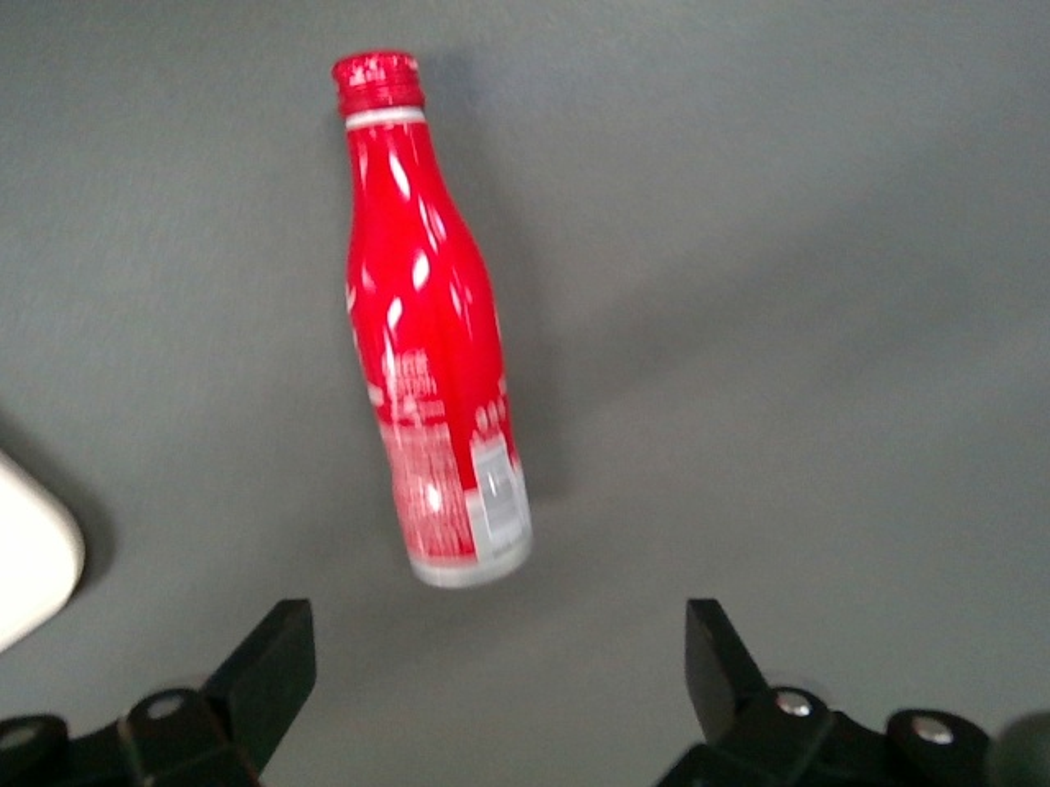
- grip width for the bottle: 48 millimeters.
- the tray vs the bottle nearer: The bottle.
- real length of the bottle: 178 millimeters.
